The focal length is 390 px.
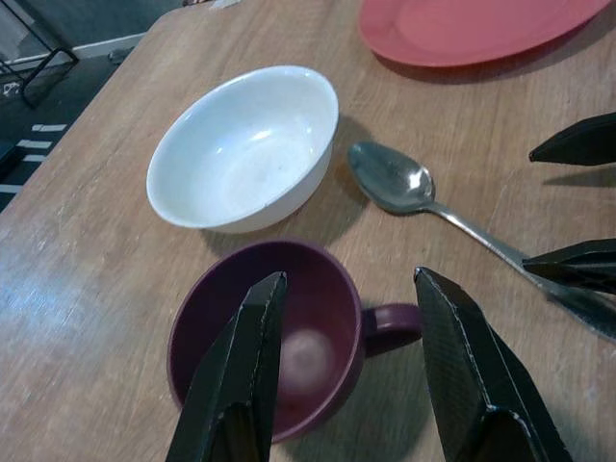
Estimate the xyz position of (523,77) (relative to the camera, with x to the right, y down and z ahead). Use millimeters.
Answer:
(150, -108, 278)

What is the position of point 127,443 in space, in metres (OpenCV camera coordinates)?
(-0.111, 0.129, 0.232)

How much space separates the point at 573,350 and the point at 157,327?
249 millimetres

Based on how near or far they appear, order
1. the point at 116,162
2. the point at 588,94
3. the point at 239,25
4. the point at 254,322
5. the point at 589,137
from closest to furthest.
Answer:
the point at 254,322 < the point at 589,137 < the point at 588,94 < the point at 116,162 < the point at 239,25

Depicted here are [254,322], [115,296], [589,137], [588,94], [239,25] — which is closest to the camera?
[254,322]

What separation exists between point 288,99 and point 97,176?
0.242m

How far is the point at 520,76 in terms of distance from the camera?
0.280 metres

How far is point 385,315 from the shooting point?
0.560ft

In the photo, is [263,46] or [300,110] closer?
[300,110]

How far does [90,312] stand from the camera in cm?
30.7

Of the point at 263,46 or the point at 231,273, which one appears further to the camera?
the point at 263,46

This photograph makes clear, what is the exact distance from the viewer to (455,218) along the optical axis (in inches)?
9.19

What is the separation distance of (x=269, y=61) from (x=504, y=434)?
1.399 ft

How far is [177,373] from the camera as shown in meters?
0.179

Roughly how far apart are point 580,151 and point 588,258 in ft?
0.226

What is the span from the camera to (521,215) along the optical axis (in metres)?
0.223

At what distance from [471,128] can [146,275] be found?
0.871ft

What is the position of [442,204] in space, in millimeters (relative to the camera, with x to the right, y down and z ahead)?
(80, -15, 243)

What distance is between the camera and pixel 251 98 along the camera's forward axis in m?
0.331

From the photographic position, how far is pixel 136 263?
1.044ft

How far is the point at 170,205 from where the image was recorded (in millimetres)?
280

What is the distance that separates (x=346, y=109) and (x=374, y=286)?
0.165m
